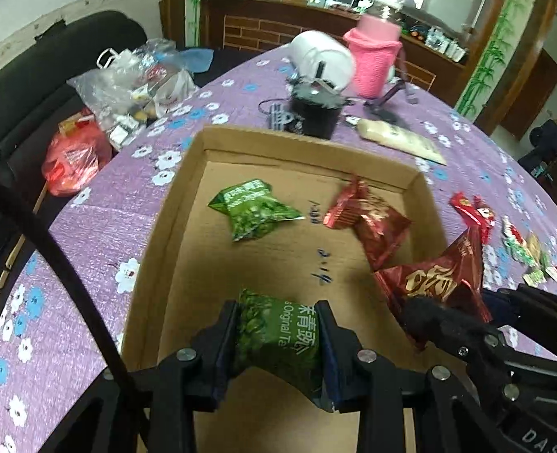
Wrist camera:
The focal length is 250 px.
pink knitted bottle position in the image: column 374, row 61
distance point column 350, row 85 to point column 207, row 60: 80.6 centimetres.
white tub in frame: True.
the shallow cardboard tray seen at column 155, row 238 distance to camera: 14.2 centimetres.
